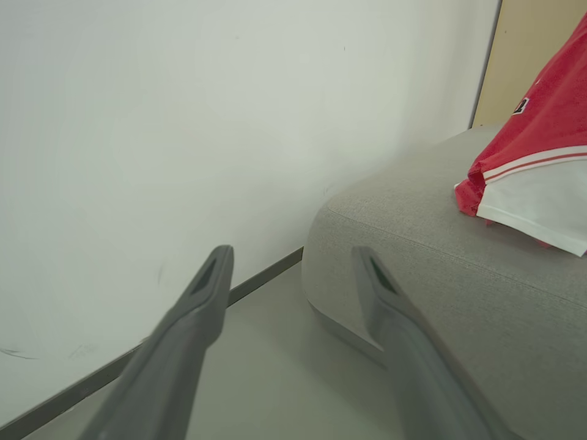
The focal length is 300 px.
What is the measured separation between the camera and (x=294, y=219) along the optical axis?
84.9 cm

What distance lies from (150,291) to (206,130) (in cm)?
33.7

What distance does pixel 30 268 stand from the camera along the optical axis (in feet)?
1.44

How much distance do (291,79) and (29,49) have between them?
0.47 m

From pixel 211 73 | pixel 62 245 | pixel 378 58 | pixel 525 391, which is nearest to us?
pixel 525 391

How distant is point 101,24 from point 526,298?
25.91 inches

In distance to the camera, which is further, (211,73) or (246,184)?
(246,184)

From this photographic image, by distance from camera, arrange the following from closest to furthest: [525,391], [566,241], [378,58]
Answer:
[566,241], [525,391], [378,58]

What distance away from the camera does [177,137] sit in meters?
0.53

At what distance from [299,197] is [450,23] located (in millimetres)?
1005

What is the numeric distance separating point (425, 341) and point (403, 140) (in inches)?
48.65

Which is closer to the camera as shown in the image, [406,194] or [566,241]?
[566,241]

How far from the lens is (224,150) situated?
609 millimetres

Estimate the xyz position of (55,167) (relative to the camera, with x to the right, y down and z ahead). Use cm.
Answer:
(-33.9, -7.4, 41.9)

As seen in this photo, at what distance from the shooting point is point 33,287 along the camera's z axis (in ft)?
1.47

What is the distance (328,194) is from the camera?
92.2cm

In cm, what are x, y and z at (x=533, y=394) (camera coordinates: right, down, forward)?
(29.9, 21.8, 35.7)

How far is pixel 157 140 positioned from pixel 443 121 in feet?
4.49

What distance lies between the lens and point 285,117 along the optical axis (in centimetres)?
69.4

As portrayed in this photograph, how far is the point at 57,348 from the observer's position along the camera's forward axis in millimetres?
502

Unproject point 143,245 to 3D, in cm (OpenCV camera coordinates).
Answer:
(-27.6, 4.7, 55.5)

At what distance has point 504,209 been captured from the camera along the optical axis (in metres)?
0.35

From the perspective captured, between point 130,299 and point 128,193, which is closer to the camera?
point 128,193
